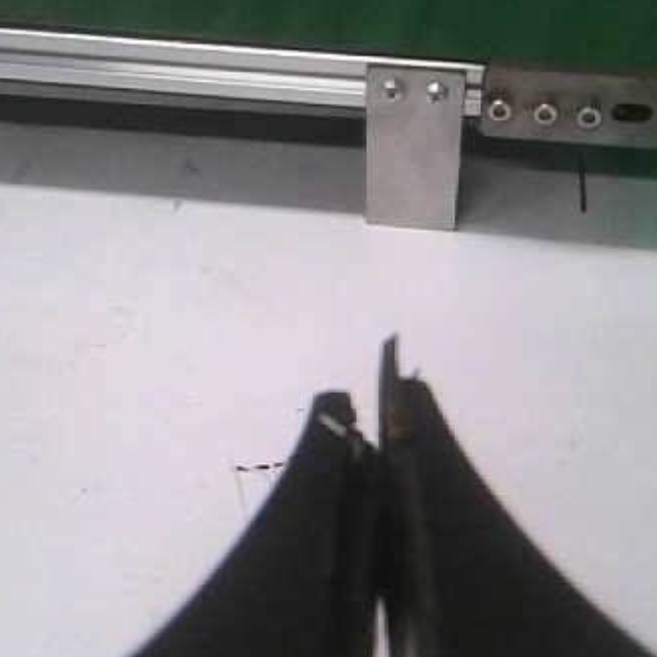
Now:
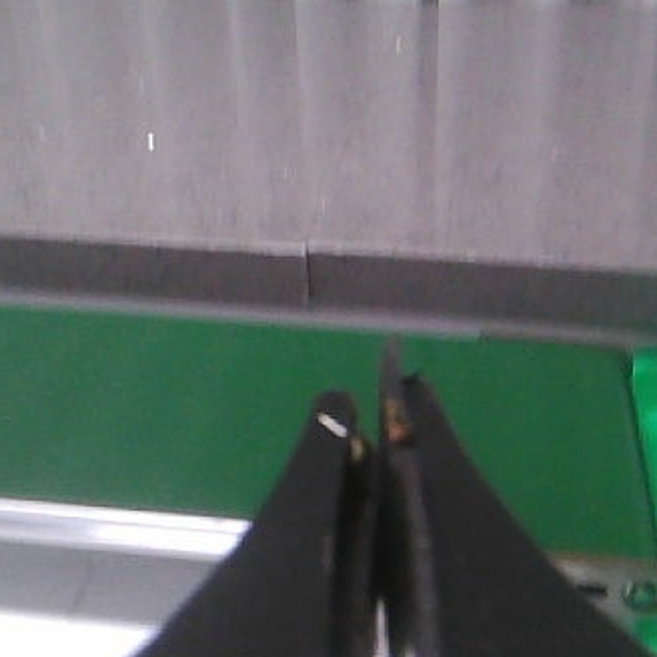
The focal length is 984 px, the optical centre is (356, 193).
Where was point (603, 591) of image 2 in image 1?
[647, 116]
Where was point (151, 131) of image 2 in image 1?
out of view
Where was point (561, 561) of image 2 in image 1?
[596, 77]
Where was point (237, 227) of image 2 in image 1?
out of view
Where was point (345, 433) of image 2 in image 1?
on the gripper
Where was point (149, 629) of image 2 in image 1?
[107, 187]
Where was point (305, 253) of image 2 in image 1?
out of view
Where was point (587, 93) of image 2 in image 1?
out of view
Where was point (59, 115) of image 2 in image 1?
out of view
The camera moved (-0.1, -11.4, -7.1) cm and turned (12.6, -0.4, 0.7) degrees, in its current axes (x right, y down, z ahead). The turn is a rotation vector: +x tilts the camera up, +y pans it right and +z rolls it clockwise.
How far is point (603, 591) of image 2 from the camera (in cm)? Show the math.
Match in image 1: (647, 116)
Lens distortion: small
With the camera's turn undone = (647, 116) rotated by (-12.6, 0.4, -0.7) degrees = (657, 330)
Shift in y = 330 − 591 = -261 px
Pixels from centre = 330 − 193 = 137 px
Depth = (focal length × move down − pixels from centre × move ahead) ÷ shift = (984 × (-11.4) − 137 × (-7.1)) ÷ (-261) = (-11217.6 − (-972.7)) ÷ (-261) = -10244.9 ÷ (-261) = 39.3 cm
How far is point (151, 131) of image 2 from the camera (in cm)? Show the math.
Match in image 1: out of view, so can't triangulate
Estimated depth ≈ 76.6 cm
